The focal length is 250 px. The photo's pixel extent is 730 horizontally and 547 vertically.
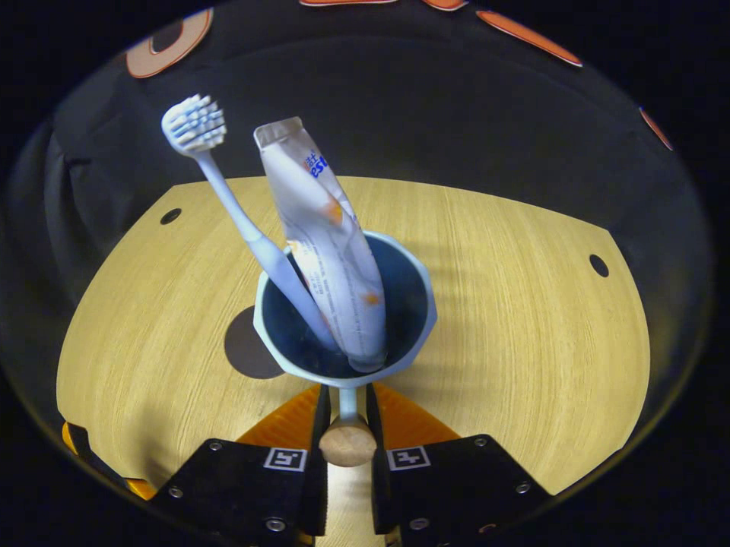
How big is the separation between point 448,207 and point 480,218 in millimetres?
48

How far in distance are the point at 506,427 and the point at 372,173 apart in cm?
41.9

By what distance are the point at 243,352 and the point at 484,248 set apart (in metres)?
0.283

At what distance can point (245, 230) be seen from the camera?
0.089 m

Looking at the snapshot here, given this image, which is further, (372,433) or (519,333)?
(519,333)

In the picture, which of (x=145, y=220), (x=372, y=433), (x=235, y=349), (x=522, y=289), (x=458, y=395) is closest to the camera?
(x=372, y=433)

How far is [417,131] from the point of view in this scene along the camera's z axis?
27.7 centimetres

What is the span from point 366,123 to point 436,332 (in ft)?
1.017

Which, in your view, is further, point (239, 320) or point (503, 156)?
point (503, 156)

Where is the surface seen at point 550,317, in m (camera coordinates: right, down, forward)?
(0.202, 0.051, 0.202)

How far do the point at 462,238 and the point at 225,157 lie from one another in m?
0.441

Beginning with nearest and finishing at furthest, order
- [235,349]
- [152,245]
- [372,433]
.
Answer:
[372,433]
[235,349]
[152,245]

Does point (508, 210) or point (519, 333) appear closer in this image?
point (519, 333)

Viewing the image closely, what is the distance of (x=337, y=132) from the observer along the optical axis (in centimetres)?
30.1

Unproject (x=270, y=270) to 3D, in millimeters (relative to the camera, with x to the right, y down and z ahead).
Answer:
(-39, -2, 97)

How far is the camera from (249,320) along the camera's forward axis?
20.4cm

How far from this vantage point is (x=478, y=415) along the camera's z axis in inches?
5.93

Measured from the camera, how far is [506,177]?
0.312 metres

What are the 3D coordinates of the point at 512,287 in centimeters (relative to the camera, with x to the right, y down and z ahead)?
(15.9, 1.6, 22.8)

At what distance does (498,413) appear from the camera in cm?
14.9

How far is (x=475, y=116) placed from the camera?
22.6cm

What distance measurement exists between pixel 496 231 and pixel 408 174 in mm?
174

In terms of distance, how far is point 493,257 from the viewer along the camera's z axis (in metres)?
0.254
